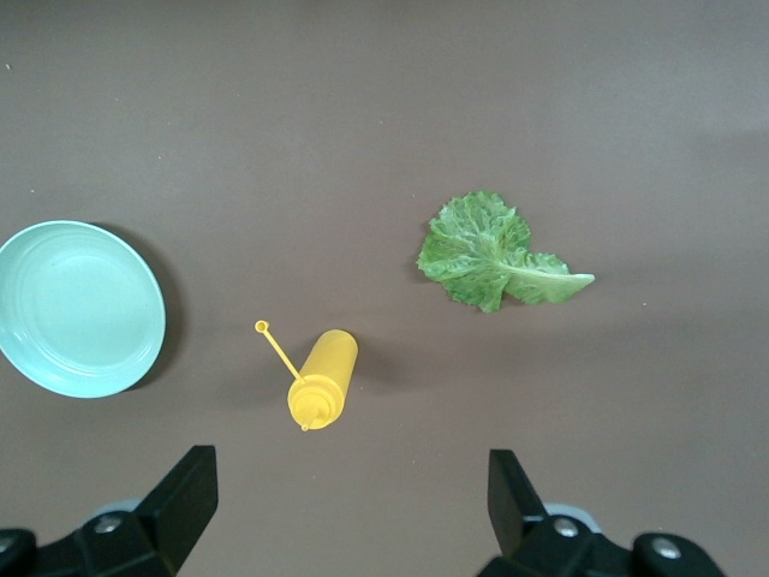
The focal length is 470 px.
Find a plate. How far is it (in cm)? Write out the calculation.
Position in the image: (81, 297)
Edges: (82, 222), (82, 397)
Size in pixels = 397 − 222 = 175 px
True size ≈ 19.8 cm
Distance from the camera = focal length × true size / size in pixels = 470 × 19.8 / 175 = 53.2 cm
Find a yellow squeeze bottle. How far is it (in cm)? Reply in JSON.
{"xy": [319, 390], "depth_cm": 37.9}
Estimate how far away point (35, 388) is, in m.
0.550
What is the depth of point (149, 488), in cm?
57.2
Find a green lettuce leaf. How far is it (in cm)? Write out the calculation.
Position in the image: (476, 253)
Edges: (438, 214), (540, 302)
Size in pixels = √((540 − 438)² + (302 − 214)²) = 135 px
True size ≈ 14.1 cm
Distance from the camera = focal length × true size / size in pixels = 470 × 14.1 / 135 = 49.1 cm
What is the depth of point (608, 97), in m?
0.466
